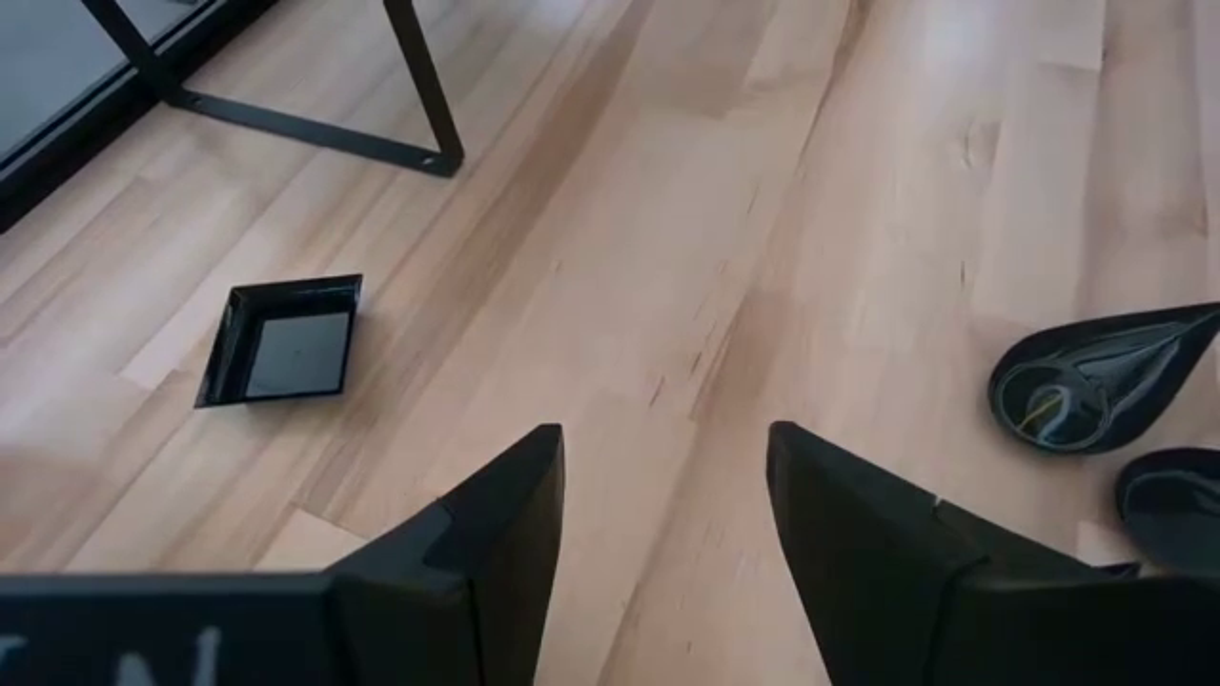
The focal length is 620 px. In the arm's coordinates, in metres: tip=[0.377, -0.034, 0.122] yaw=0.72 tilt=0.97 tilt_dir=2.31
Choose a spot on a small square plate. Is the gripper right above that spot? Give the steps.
Small square plate: at (281, 345)
Going straight down, the gripper lands at: (657, 616)
Error right in the image: about -0.165 m
Error up in the image: about 0.114 m
Image right, in the arm's axes = (cos(yaw), sin(yaw)) = (cos(0.72), sin(0.72)) = (0.752, 0.659)
Image up, in the arm's axes = (-sin(yaw), cos(yaw)) = (-0.659, 0.752)
Move = error right * image right + error up * image up = -0.165 * (0.752, 0.659) + 0.114 * (-0.659, 0.752) = (-0.199, -0.023) m
Goal = tip + move = (0.377, -0.034) + (-0.199, -0.023) = (0.178, -0.057) m
Length of the move = sqrt((-0.199)^2 + (-0.023)^2) = 0.200 m
Lined up (within 0.02 m)? 0.200 >= 0.02, so no
